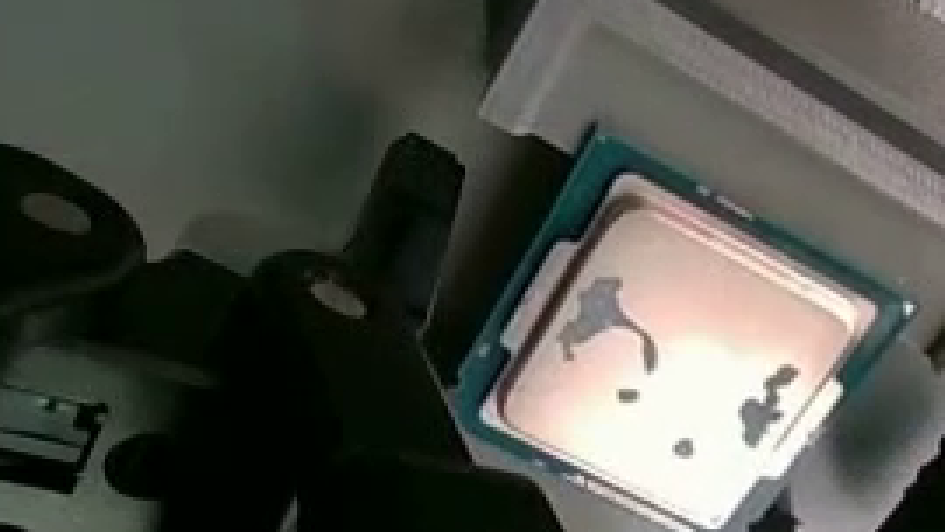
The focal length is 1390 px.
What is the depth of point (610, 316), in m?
0.14
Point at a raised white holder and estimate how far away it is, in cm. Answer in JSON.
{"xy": [712, 36], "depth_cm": 12.9}
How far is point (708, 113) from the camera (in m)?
0.13
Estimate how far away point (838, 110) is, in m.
0.13
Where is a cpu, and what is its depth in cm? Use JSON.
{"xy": [677, 348], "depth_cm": 14.2}
